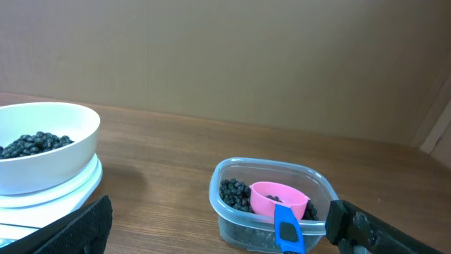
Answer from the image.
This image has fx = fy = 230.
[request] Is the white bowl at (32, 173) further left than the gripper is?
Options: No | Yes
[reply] Yes
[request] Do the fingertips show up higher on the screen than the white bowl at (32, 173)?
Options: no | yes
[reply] no
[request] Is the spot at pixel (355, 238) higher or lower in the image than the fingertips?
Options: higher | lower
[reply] lower
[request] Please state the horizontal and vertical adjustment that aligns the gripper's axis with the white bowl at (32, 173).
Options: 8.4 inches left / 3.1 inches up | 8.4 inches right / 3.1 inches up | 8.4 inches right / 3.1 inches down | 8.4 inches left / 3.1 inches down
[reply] 8.4 inches left / 3.1 inches down
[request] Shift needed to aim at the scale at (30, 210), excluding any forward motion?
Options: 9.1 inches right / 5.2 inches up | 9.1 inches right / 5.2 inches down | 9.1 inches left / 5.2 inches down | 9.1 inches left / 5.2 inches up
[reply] 9.1 inches left / 5.2 inches down
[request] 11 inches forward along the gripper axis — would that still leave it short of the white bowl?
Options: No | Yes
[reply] No
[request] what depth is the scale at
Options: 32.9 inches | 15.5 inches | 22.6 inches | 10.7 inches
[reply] 10.7 inches
